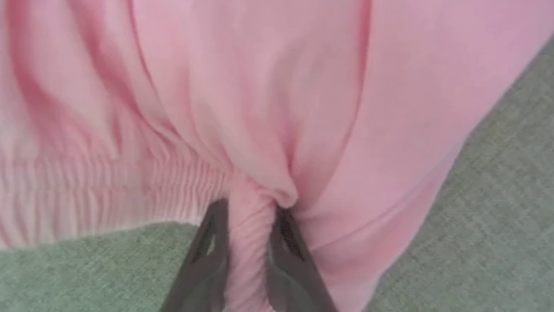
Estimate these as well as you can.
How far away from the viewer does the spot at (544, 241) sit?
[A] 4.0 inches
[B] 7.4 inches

A

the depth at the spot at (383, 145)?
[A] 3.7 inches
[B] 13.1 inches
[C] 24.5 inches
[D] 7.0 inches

A

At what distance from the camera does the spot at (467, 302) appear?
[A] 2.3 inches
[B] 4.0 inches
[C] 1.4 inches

B

